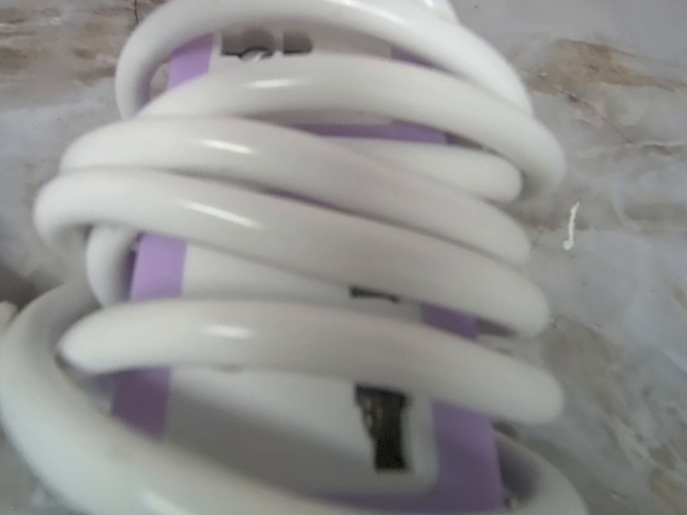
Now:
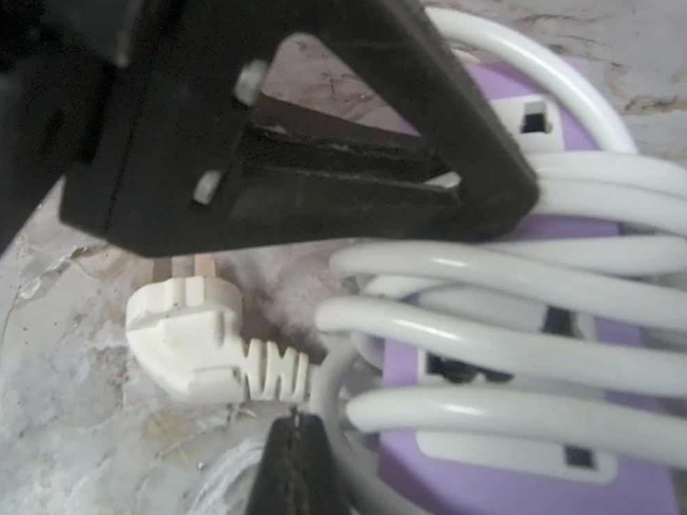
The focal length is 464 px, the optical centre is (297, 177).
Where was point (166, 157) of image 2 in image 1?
moved
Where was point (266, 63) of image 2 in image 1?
moved
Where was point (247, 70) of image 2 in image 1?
moved
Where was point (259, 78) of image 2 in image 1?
moved
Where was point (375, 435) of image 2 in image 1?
moved
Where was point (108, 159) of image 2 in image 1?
moved
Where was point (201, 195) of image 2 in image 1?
moved
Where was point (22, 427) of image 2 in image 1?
out of view
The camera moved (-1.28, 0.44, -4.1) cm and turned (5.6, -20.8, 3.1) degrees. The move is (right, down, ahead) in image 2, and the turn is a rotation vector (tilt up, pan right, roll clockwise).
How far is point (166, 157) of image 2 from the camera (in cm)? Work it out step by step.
Match in image 1: it moved, so can't triangulate
Depth by eye ≈ 7.1 cm
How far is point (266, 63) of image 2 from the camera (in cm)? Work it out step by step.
Match in image 1: it moved, so can't triangulate
Depth by eye ≈ 6.5 cm
